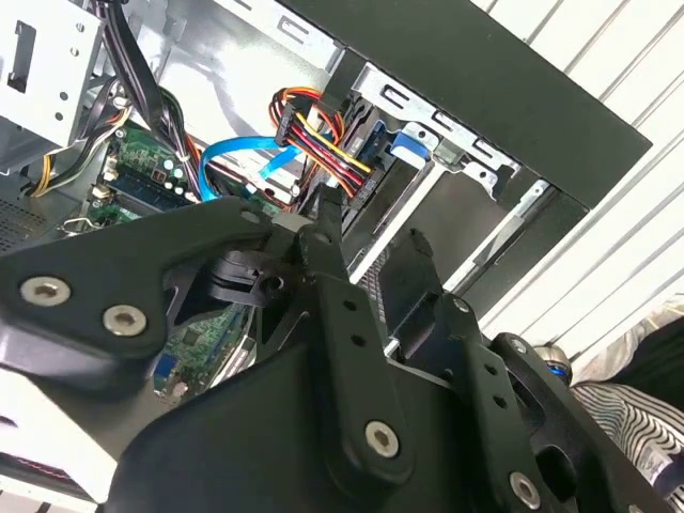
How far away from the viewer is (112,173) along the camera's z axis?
0.333 meters

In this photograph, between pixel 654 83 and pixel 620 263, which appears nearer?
pixel 654 83

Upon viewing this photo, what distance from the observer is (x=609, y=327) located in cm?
45.3

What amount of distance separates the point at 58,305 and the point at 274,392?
0.117ft

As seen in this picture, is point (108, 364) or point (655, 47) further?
point (655, 47)

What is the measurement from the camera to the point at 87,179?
1.196 ft

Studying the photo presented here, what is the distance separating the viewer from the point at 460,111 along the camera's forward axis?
0.170 metres

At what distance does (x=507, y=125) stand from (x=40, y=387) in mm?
173

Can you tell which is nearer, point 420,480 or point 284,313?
point 420,480

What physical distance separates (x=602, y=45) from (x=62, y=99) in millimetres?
359

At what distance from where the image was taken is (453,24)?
15.4 cm

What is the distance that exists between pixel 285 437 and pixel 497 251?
0.170 meters

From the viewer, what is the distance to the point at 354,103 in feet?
0.821

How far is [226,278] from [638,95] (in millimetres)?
374

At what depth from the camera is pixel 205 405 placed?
6.3 cm

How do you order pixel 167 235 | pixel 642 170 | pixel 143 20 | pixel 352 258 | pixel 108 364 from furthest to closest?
pixel 642 170
pixel 143 20
pixel 352 258
pixel 167 235
pixel 108 364

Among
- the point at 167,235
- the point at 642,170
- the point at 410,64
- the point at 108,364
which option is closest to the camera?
the point at 108,364

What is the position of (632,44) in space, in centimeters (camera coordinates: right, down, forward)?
(22.1, -15.9, 31.6)

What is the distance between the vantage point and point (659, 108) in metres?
0.335

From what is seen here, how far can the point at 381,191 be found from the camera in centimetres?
21.3

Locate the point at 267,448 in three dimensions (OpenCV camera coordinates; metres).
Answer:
(-0.011, 0.028, 0.061)

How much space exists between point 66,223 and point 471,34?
34.4 cm

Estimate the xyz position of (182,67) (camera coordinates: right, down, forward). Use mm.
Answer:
(-122, -144, 324)
